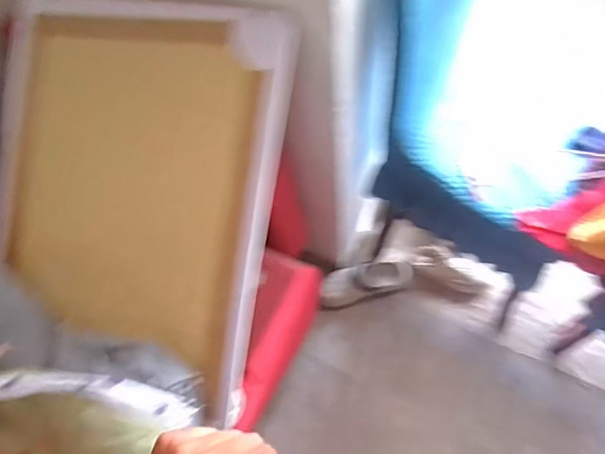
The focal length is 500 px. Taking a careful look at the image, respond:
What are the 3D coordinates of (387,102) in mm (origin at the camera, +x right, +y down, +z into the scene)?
(180, -262, 1061)

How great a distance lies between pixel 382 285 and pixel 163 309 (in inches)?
28.49

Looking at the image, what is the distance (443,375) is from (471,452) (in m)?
0.205

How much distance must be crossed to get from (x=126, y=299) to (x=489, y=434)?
0.988 m

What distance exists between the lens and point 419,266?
1.525 m

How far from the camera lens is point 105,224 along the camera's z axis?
1.021 meters

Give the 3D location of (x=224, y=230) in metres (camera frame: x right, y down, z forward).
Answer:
(-0.145, 0.007, 0.933)

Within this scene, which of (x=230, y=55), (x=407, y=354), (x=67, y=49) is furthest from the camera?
(x=407, y=354)

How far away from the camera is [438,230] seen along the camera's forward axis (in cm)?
123.0

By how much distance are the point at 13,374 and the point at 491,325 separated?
3.846ft

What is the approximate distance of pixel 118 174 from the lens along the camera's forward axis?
1.018m

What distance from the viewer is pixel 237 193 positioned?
909 millimetres

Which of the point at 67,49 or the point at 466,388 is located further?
the point at 466,388

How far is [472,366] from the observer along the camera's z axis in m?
1.360

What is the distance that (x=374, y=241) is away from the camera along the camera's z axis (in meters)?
1.611

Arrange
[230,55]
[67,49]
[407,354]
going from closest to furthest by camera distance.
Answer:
[230,55] → [67,49] → [407,354]

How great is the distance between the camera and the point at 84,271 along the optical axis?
1.013 m

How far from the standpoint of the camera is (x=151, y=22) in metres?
0.925

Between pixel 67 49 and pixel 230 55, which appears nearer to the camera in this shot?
pixel 230 55

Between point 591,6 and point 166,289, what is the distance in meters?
2.253

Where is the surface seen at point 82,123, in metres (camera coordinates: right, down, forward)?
(-0.444, -0.207, 1.016)

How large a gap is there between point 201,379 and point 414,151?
68.2cm

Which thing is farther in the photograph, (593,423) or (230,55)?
(593,423)
